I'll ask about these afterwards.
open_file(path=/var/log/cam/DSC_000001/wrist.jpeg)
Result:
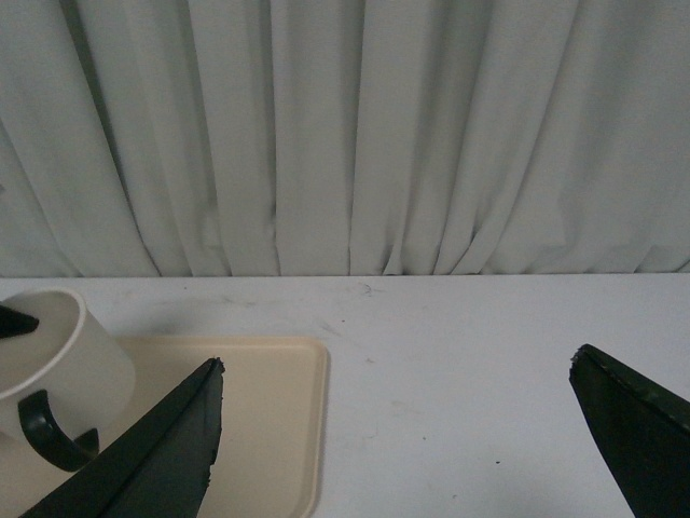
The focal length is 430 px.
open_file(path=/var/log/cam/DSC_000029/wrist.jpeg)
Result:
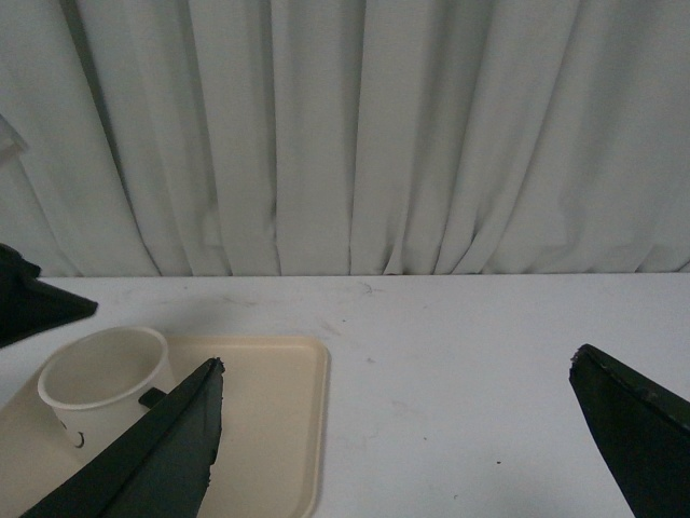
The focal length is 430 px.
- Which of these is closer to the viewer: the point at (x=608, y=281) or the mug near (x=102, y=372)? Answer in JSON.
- {"value": "mug near (x=102, y=372)"}
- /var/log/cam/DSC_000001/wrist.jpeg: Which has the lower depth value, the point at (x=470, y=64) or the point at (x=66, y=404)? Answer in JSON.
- {"value": "point at (x=66, y=404)"}
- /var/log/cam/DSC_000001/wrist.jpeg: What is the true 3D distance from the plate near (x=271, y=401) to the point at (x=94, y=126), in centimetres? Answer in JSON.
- {"value_cm": 36.9}
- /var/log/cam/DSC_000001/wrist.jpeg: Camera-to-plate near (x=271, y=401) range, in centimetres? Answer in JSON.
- {"value_cm": 42.5}
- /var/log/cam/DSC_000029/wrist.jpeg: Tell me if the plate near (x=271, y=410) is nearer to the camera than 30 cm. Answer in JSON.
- {"value": false}
